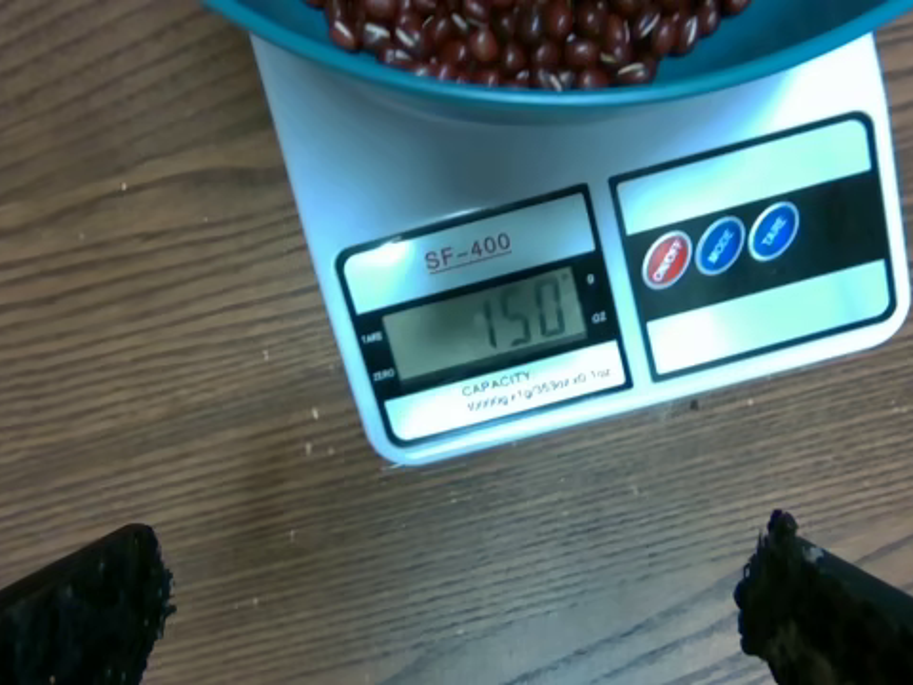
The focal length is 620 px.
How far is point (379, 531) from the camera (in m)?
0.187
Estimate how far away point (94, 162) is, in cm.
18.2
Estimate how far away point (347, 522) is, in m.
0.187
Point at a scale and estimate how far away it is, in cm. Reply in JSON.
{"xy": [621, 248], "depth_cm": 16.2}
